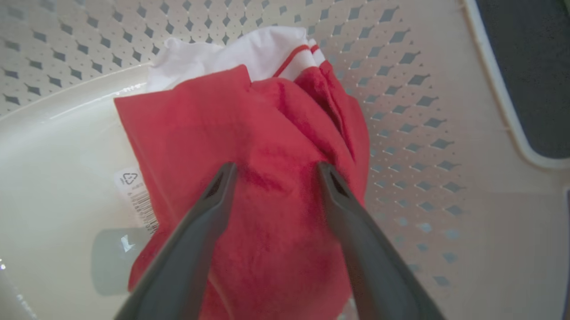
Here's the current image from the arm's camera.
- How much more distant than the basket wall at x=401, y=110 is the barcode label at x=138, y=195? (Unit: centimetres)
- The depth of the barcode label at x=138, y=195 minus the depth of the basket wall at x=401, y=110 comes out to 3.9cm.
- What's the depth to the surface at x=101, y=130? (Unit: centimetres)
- Measured from the camera, the surface at x=101, y=130 is 15.0cm away.
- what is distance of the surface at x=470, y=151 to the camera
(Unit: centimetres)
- The camera is separated from the surface at x=470, y=151 by 9.8cm.
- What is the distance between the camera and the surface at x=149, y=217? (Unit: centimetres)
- The surface at x=149, y=217 appears at a camera distance of 15.9cm.
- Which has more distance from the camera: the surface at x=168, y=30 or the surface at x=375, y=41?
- Given the surface at x=375, y=41 and the surface at x=168, y=30, the farther one from the lens is the surface at x=168, y=30.
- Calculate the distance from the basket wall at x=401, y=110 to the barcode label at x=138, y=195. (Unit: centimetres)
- The vector from the basket wall at x=401, y=110 to the barcode label at x=138, y=195 has a length of 18.3cm.
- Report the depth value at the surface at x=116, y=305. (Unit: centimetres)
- Measured from the camera, the surface at x=116, y=305 is 15.0cm away.
